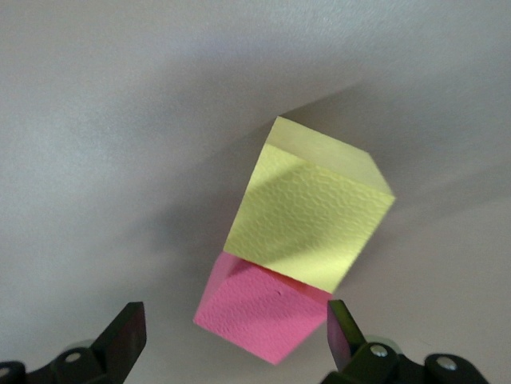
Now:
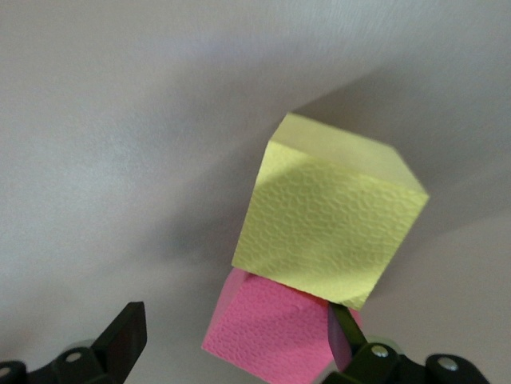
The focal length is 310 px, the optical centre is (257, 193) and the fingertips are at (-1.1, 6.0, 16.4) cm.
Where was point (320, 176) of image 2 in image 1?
[307, 176]
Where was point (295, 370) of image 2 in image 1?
[274, 343]
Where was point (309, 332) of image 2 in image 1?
[288, 313]
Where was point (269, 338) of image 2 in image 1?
[253, 316]
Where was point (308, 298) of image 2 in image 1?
[289, 283]
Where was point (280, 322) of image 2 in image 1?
[263, 303]
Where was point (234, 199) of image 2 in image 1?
[223, 191]
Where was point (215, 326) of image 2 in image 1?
[206, 304]
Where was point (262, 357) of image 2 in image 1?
[246, 331]
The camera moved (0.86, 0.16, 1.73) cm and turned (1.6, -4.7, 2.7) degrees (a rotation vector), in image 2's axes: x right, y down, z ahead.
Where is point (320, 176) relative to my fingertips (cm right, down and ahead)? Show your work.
Match in image 1: (307, 176)
Lens distortion: small
Without the rotation = (307, 176) rotated by (-1.6, 4.7, -2.7) degrees = (333, 181)
Shift in x = 333 - 320 = 13 px
Pixels from centre = 333 - 257 = 76 px
Depth = (focal length * move right - pixels from centre * move ahead) / shift = (310 * 0.86 - 76 * 1.73) / 13 = (266.6 - 131.48) / 13 = 135.12 / 13 = 10.4 cm
Right of the camera = (x - centre x) * depth / focal length = (320 - 257) * 10.4 / 310 = 2.1 cm
Down from the camera = (y - centre y) * depth / focal length = (176 - 193) * 10.4 / 310 = -0.6 cm
From the fingertips = (right, down, depth) - fingertips = (2.1, -0.6, 10.4) - (-1.1, 6.0, 16.4) = (3.2, -6.6, -6.0) cm
If I closed now, would that point be between the fingertips? no
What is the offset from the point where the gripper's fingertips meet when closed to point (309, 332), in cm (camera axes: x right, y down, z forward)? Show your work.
Match in image 1: (288, 313)
Lens distortion: small
Without the rotation = (288, 313) rotated by (-1.6, 4.7, -2.7) degrees = (320, 322)
Shift in x = 320 - 309 = 11 px
Pixels from centre = 320 - 257 = 63 px
Depth = (focal length * move right - pixels from centre * move ahead) / shift = (310 * 0.86 - 63 * 1.73) / 11 = (266.6 - 108.99) / 11 = 157.61 / 11 = 14.3 cm
Right of the camera = (x - centre x) * depth / focal length = (309 - 257) * 14.3 / 310 = 2.4 cm
Down from the camera = (y - centre y) * depth / focal length = (332 - 193) * 14.3 / 310 = 6.4 cm
From the fingertips = (right, down, depth) - fingertips = (2.4, 6.4, 14.3) - (-1.1, 6.0, 16.4) = (3.5, 0.4, -2.1) cm
If I closed now, would that point be between the fingertips? maybe
